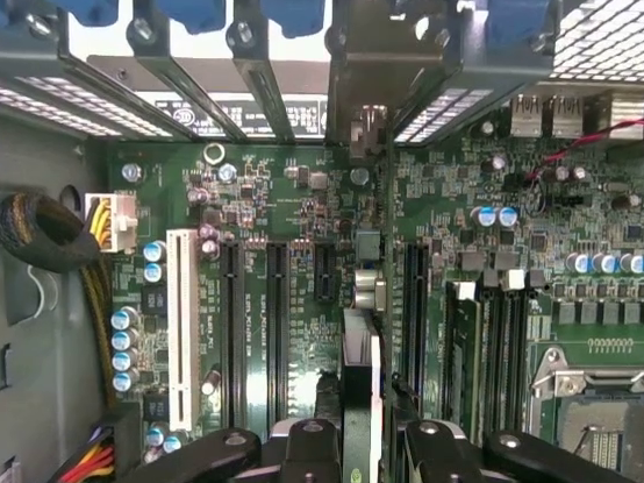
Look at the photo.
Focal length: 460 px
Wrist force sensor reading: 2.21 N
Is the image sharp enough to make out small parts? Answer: Yes, small parts are mostly clear, though the finest print is hard to read.
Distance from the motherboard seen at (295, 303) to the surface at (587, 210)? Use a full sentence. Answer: Going straight from the surface at (587, 210) to the motherboard seen at (295, 303) covers 14.0cm.
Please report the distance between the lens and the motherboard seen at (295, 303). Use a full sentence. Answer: From the lens, the motherboard seen at (295, 303) is about 20.6cm away.
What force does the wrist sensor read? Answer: The wrist force sensor reads 2.21 N.
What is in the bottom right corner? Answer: It is a processor socket with a metal frame.
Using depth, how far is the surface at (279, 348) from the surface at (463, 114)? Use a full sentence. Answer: In the real scene, the surface at (279, 348) and the surface at (463, 114) are separated by 12.7cm, point to point.
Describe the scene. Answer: The camera looks down into an open computer case with a green motherboard inside. The board has expansion slots, capacitors and a processor socket, with bundled cables on the left. A black gripper reaches in from the bottom, around a card standing upright.
